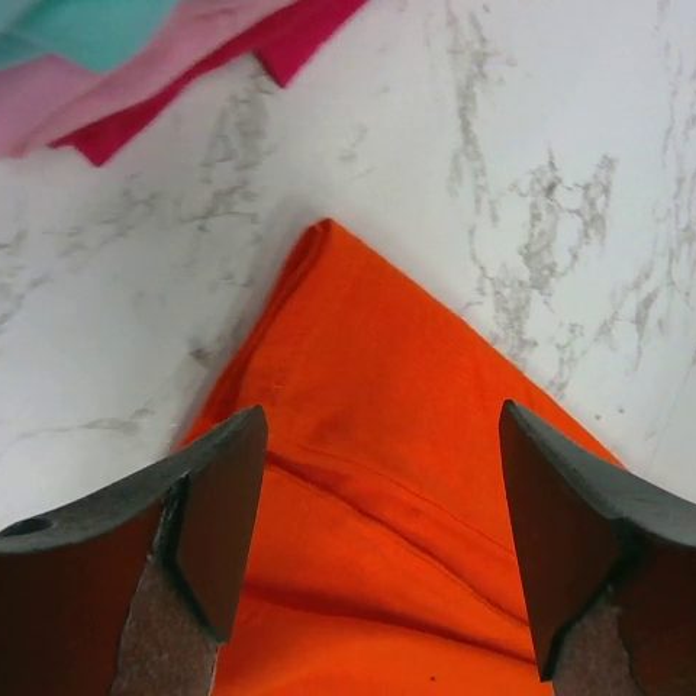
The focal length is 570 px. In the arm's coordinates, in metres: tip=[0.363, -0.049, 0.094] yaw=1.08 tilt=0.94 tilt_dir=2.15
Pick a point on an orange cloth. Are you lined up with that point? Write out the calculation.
Orange cloth: pixel (383, 586)
Spot straight below the gripper: (269, 385)
Gap right in the image ≈ 0.053 m
Gap up in the image ≈ -0.097 m
Image right, in the arm's axes = (cos(yaw), sin(yaw)) = (cos(1.08), sin(1.08)) = (0.471, 0.882)
Image up, in the arm's axes = (-sin(yaw), cos(yaw)) = (-0.882, 0.471)
Move = gap right × image right + gap up × image up = 0.053 × (0.471, 0.882) + (-0.097) × (-0.882, 0.471) = (0.111, 0.001) m
New position = tip + move = (0.363, -0.049) + (0.111, 0.001) = (0.474, -0.048) m
Length of the move = √(0.111² + 0.001²) = 0.111 m
Lined up (within 0.02 m)? 0.111 ≥ 0.02, so no
